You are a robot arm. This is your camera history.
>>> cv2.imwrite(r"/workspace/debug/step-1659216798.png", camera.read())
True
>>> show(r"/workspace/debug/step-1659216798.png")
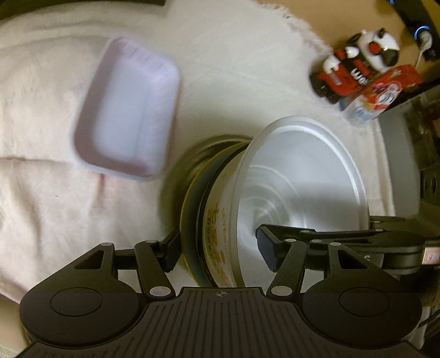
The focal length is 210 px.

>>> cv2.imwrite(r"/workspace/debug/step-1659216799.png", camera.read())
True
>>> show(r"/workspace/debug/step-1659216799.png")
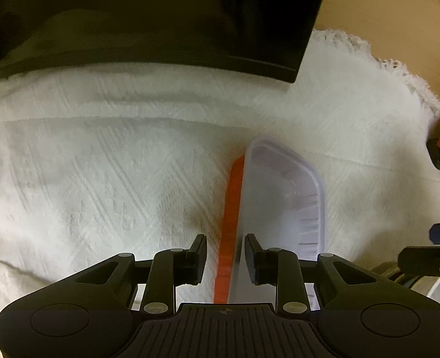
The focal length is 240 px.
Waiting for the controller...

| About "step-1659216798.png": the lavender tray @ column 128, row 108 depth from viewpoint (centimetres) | 23.3 |
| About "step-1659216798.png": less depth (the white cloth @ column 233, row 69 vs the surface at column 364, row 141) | white cloth @ column 233, row 69 |
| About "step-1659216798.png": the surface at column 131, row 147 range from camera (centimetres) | 23.5 |
